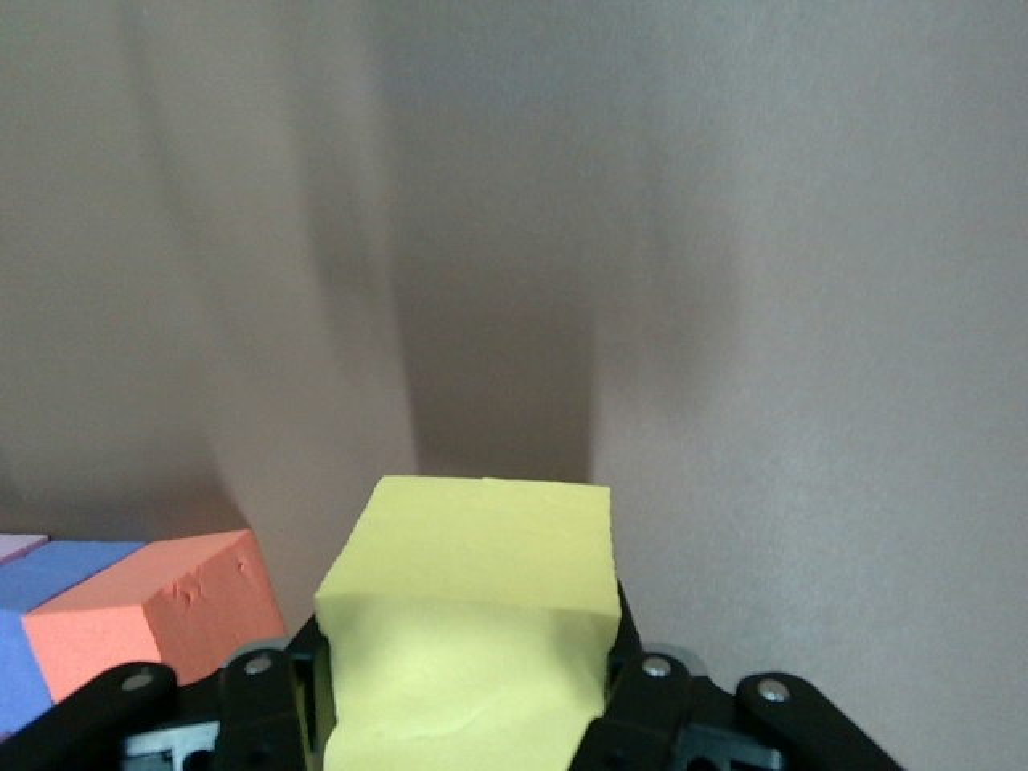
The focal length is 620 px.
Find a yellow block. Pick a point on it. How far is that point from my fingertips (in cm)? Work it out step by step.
Where the fingertips would meet: pixel (480, 627), depth ≈ 16.4 cm
Yellow block: pixel (469, 611), depth ≈ 12.3 cm
Forward = object depth - fingertip depth = 12.3 - 16.4 = -4.1 cm
Right of the fingertips ≈ 0.1 cm
Down from the fingertips ≈ -1.9 cm
Total distance = √(forward² + right² + down²) = √((-4.1)² + 0.1² + (-1.9)²) = 4.5 cm
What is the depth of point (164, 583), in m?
0.23
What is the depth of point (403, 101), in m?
0.21
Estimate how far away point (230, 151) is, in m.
0.23
